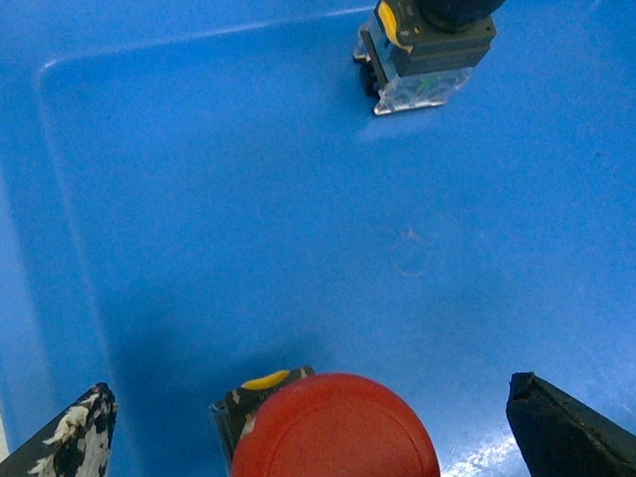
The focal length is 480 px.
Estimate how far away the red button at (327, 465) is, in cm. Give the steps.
Physical size ≈ 3.8 cm
Opposite edges: (230, 465), (438, 465)
Apparent size = 438 - 230 = 208 px
Depth = focal length × physical size / apparent size = 480 × 3.8 / 208 = 8.8 cm
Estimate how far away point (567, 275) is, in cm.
19.1
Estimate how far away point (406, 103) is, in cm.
18.5
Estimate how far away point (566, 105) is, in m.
0.212
